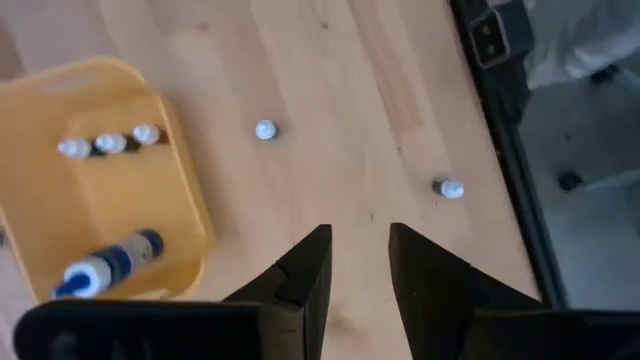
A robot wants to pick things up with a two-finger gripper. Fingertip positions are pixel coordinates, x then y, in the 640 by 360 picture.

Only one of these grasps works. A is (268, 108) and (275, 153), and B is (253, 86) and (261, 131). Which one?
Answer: A

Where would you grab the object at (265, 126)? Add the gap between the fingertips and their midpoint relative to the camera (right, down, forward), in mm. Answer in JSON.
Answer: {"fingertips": [[254, 146], [279, 116]], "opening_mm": 40, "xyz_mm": [-57, -52, 327]}

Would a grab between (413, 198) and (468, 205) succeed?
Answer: No

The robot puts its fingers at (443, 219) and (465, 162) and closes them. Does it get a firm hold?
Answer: Yes

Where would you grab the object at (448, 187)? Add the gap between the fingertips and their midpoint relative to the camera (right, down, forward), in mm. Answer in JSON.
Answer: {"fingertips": [[444, 206], [451, 170]], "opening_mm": 39, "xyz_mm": [133, 6, 343]}

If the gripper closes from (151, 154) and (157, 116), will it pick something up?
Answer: Yes

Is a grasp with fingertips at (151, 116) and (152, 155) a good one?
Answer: Yes

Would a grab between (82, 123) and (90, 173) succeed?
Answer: Yes

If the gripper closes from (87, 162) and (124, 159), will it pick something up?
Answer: No

